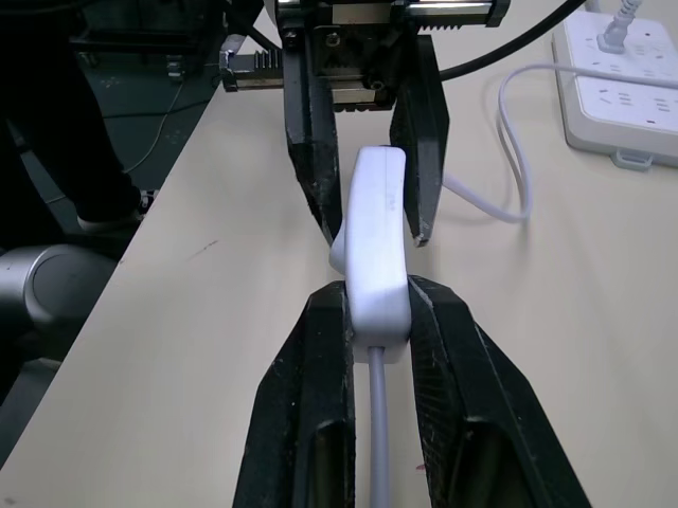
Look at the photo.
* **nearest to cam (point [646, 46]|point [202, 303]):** point [202, 303]
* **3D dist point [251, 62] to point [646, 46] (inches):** 13.7
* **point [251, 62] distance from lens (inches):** 6.3
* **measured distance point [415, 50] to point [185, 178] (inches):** 6.9
